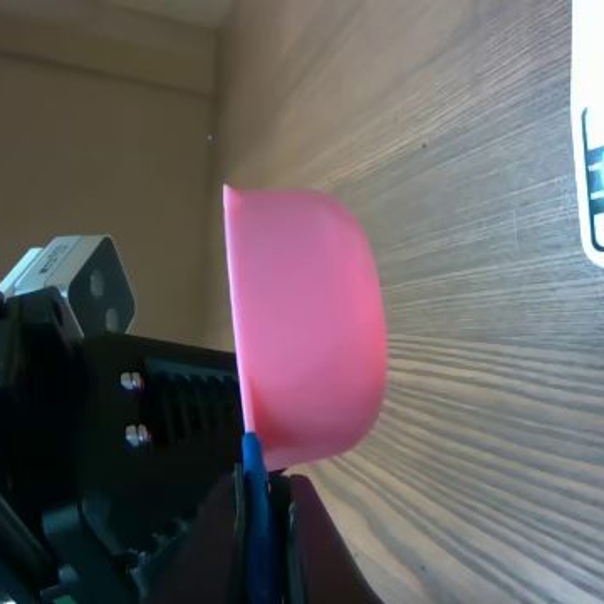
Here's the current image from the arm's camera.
Along its longest axis, how long is the pink scoop seen at (307,307) (inches)? Format: JSON Answer: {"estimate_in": 2.4}
For a 2 inches opening, is the pink scoop seen at (307,307) narrow enough? Format: JSON Answer: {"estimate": true}
